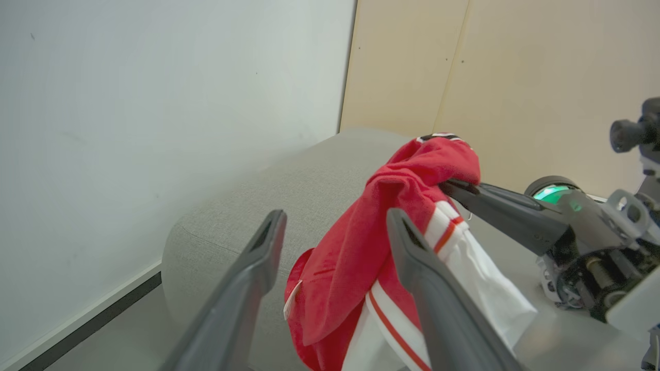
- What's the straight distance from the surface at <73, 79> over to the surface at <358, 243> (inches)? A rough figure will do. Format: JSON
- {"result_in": 23}
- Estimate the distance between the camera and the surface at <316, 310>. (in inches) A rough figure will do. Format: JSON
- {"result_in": 7}
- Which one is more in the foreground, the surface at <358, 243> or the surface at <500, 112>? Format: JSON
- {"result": "surface at <358, 243>"}
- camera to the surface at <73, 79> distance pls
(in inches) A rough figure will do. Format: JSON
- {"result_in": 16}
